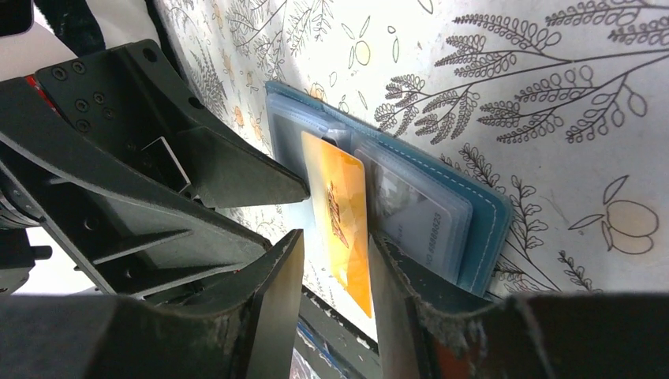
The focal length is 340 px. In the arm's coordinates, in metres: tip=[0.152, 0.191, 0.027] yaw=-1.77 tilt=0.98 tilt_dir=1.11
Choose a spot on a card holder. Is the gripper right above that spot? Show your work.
Card holder: at (491, 204)
Where the gripper would land: (355, 225)
Gap right in the image: about 0.050 m
Gap up in the image: about 0.040 m
Image right, in the arm's axes = (cos(yaw), sin(yaw)) = (cos(-1.77), sin(-1.77)) = (-0.198, -0.980)
Image up, in the arm's axes = (-sin(yaw), cos(yaw)) = (0.980, -0.198)
Move = gap right * image right + gap up * image up = 0.050 * (-0.198, -0.980) + 0.040 * (0.980, -0.198) = (0.029, -0.057) m
Target = tip + move = (0.152, 0.191) + (0.029, -0.057) = (0.181, 0.134) m
Length of the move = sqrt(0.029^2 + (-0.057)^2) = 0.064 m
Lined up (within 0.02 m)? 0.064 >= 0.02, so no
